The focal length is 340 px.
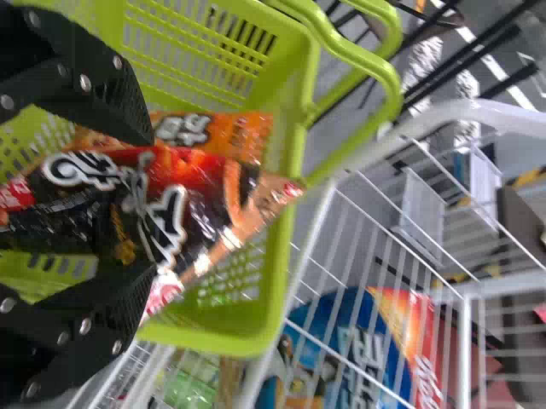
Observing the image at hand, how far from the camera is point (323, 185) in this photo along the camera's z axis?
1.270 ft

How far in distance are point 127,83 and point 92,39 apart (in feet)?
0.072

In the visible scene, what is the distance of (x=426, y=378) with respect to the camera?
14.43 inches

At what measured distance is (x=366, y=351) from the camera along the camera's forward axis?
1.224ft

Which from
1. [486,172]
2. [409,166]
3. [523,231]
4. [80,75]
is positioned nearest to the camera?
[80,75]

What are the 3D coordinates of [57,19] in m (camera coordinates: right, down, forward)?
(-0.066, -0.055, 0.100)

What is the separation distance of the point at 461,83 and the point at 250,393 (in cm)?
442.9

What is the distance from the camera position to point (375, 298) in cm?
40.1

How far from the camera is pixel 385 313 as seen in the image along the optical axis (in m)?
0.392

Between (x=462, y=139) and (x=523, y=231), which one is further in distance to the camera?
(x=462, y=139)

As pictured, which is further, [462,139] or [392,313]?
[462,139]

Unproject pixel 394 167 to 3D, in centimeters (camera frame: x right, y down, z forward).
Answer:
(80.4, -24.1, 229.3)

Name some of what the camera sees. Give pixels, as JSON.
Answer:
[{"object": "black-and-red snack bag", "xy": [184, 205]}]

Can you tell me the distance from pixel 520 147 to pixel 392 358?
2353 mm

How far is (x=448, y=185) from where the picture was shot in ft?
8.321

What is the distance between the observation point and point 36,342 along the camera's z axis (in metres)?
0.096

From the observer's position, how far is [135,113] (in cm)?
14.4

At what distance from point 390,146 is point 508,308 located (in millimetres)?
851
